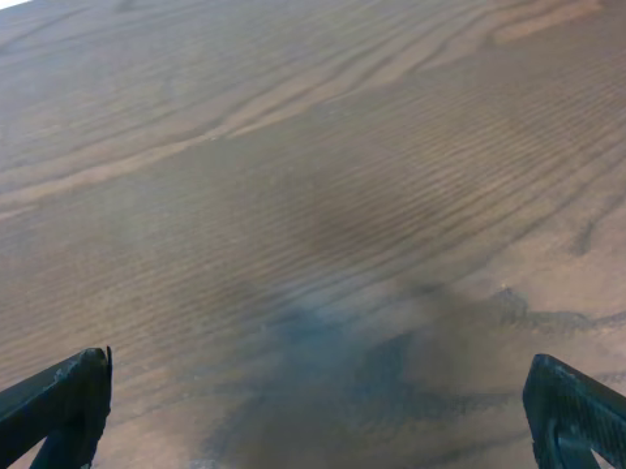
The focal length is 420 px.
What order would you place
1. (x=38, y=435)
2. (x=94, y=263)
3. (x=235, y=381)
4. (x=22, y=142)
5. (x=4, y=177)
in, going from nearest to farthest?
1. (x=38, y=435)
2. (x=235, y=381)
3. (x=94, y=263)
4. (x=4, y=177)
5. (x=22, y=142)

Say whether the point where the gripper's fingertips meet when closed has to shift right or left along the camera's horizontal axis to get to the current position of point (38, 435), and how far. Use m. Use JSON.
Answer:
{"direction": "left", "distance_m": 0.049}

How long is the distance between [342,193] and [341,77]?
0.388 feet

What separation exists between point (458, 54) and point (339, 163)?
0.145 metres

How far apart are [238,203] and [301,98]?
0.349 feet

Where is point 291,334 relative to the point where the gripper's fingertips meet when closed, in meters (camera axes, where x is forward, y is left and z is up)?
(0.121, 0.011, -0.016)

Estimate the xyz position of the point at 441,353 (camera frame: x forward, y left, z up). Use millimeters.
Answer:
(201, -61, -57)

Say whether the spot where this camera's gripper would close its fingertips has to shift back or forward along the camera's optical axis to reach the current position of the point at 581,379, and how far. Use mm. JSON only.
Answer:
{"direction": "back", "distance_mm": 17}

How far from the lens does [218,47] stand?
0.377 metres

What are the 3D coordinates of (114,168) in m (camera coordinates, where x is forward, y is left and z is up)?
(0.304, 0.143, 0.047)

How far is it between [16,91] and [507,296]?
0.433 meters

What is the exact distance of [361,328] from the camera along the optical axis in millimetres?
213

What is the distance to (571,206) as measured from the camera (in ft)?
0.781

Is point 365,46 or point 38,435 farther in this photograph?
point 365,46

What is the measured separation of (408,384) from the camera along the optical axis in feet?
0.640

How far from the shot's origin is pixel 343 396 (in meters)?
0.196

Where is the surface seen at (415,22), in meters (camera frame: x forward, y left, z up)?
(0.362, -0.089, 0.183)

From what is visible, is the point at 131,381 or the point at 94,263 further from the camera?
the point at 94,263

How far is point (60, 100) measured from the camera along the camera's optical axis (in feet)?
1.184

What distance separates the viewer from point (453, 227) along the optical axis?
24.0 centimetres

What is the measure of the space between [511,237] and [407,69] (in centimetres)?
16.5

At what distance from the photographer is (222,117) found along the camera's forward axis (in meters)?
0.321

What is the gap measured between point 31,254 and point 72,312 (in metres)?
0.059

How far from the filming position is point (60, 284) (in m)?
0.252

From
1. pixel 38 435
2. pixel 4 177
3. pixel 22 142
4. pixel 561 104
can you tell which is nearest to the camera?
pixel 38 435

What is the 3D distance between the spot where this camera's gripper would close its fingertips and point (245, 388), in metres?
0.120

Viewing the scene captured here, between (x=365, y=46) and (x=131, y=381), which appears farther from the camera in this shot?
(x=365, y=46)
